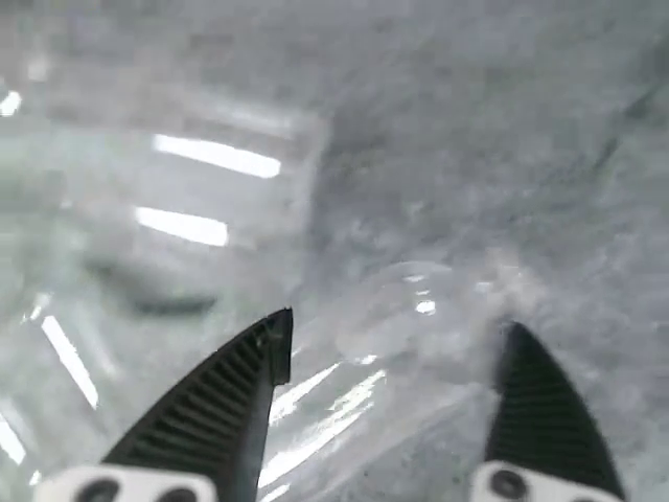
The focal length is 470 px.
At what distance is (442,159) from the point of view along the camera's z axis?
13.0cm

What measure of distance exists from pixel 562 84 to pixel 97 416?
0.615 feet

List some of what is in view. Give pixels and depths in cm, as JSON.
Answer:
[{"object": "blurred bottle", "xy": [392, 319], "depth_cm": 15.1}]

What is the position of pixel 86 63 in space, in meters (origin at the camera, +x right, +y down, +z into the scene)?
(-0.066, -0.049, 0.122)

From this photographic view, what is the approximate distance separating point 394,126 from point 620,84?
0.057 meters

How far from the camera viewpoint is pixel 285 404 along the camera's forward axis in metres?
0.168

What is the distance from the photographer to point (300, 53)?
120 millimetres

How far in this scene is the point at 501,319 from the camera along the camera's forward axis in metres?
0.149

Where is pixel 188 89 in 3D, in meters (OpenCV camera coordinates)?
(-0.041, -0.043, 0.125)

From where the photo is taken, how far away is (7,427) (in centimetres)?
18.1

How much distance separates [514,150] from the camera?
0.128m

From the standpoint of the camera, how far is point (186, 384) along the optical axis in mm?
99

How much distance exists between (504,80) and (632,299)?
78 millimetres

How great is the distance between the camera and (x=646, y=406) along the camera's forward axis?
0.160 meters

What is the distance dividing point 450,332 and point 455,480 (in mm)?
67
